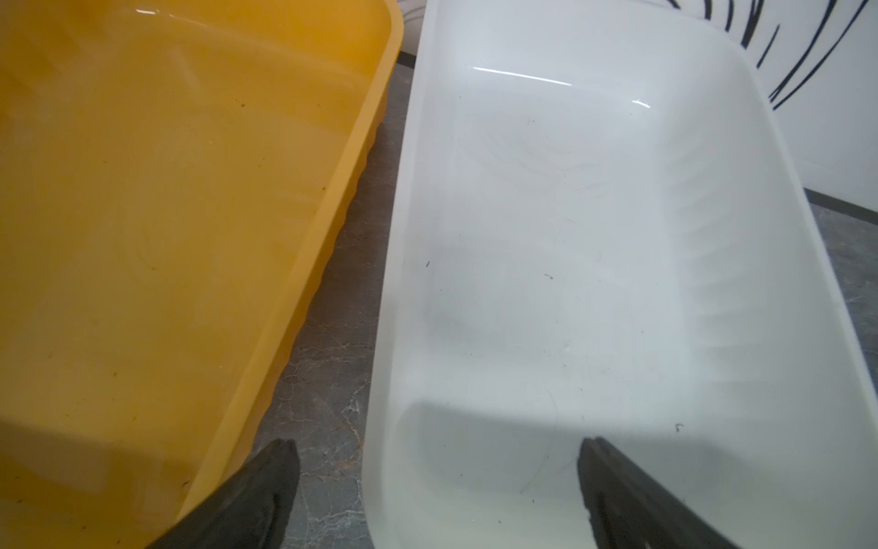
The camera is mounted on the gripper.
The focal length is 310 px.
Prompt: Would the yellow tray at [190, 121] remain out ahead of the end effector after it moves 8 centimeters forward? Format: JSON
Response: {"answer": true}

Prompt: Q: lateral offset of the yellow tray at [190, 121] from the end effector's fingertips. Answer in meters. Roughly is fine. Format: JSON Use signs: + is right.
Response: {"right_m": -0.18}

